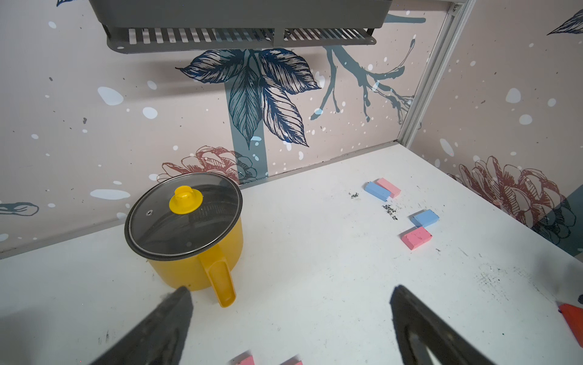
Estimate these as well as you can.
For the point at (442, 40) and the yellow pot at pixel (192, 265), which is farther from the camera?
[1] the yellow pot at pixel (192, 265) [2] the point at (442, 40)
[2] the point at (442, 40)

